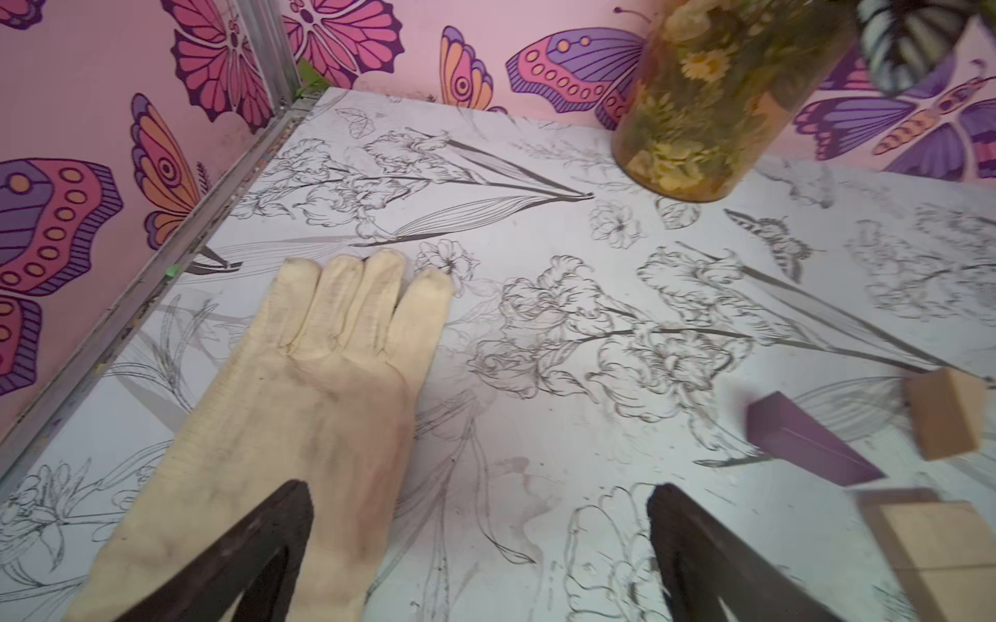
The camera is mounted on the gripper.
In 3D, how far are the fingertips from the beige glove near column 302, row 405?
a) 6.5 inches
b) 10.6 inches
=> a) 6.5 inches
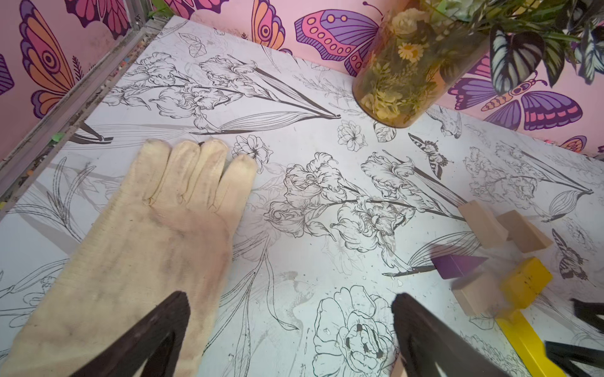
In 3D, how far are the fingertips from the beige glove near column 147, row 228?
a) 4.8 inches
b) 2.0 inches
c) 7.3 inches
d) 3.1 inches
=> c) 7.3 inches
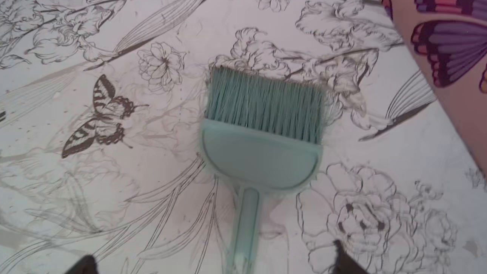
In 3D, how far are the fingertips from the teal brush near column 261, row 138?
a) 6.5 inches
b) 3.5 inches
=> a) 6.5 inches
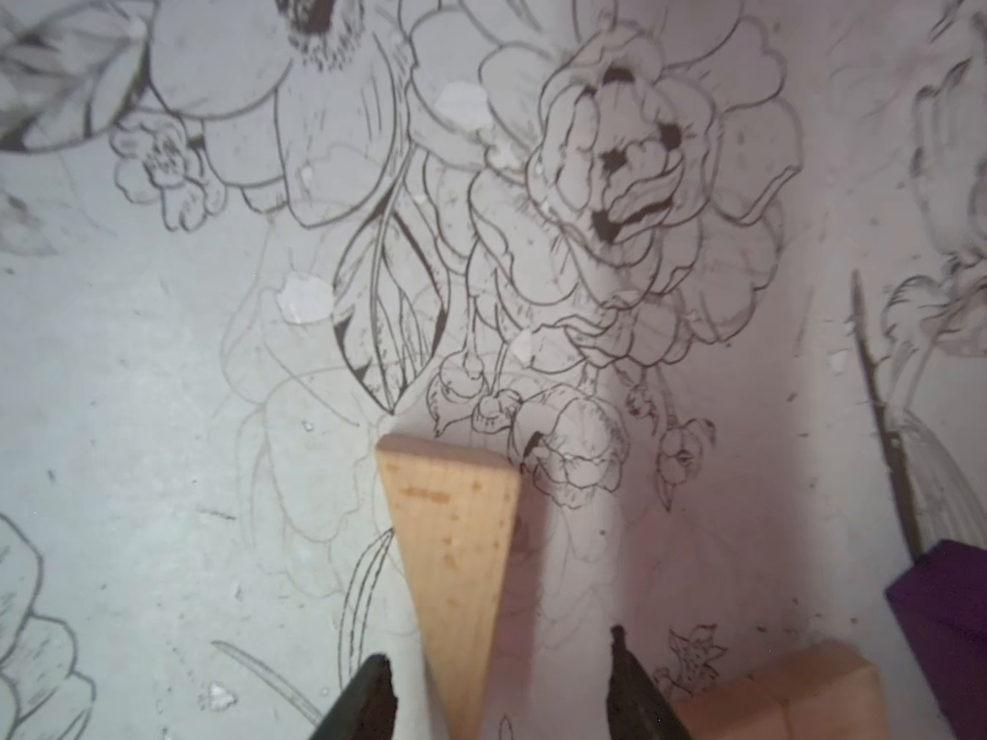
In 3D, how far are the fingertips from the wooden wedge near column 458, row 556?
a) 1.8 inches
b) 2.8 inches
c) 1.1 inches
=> c) 1.1 inches
